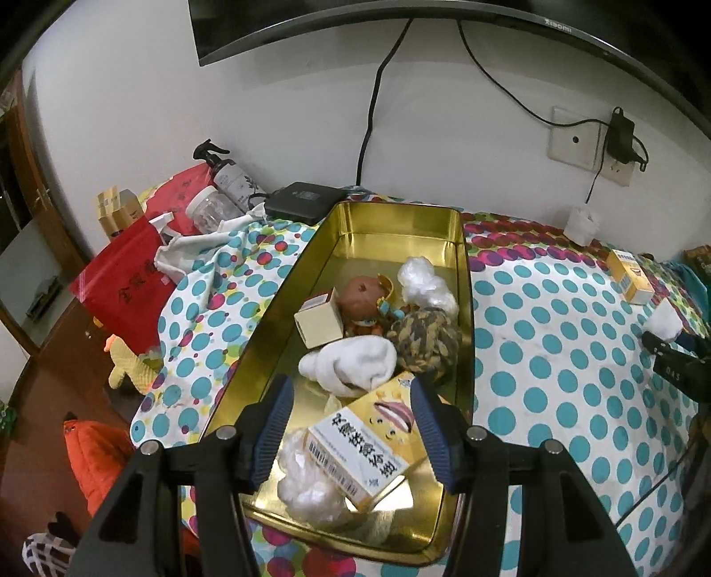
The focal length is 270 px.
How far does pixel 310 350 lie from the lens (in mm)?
240

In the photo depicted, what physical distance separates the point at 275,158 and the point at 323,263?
291 mm

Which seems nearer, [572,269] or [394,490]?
[394,490]

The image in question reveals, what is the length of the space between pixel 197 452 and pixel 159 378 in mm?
239

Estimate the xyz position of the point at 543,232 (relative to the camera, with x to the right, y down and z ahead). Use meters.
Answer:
(0.303, -0.115, 0.339)

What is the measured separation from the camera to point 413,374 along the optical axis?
0.18m

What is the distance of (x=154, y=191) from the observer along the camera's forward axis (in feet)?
1.53

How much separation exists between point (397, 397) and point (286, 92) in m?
0.47

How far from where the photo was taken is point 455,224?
0.30m

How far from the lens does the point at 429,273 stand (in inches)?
9.62

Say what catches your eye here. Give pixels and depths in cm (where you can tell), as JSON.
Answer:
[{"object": "matching sock", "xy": [351, 364], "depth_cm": 17.5}, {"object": "yellow medicine box", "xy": [362, 448], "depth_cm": 12.5}, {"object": "knotted rope ball", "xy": [425, 346]}, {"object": "small cream box", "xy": [320, 320], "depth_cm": 19.4}, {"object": "gold tin", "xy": [462, 284]}]

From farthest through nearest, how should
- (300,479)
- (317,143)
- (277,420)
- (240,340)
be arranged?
(317,143), (240,340), (300,479), (277,420)

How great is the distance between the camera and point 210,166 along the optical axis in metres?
0.43

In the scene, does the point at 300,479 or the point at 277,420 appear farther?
the point at 300,479

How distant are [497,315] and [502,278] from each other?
6.1 centimetres

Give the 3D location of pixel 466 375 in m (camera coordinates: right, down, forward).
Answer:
(0.077, 0.046, 0.165)

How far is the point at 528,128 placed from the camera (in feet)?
0.88

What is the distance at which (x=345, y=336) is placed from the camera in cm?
20.4
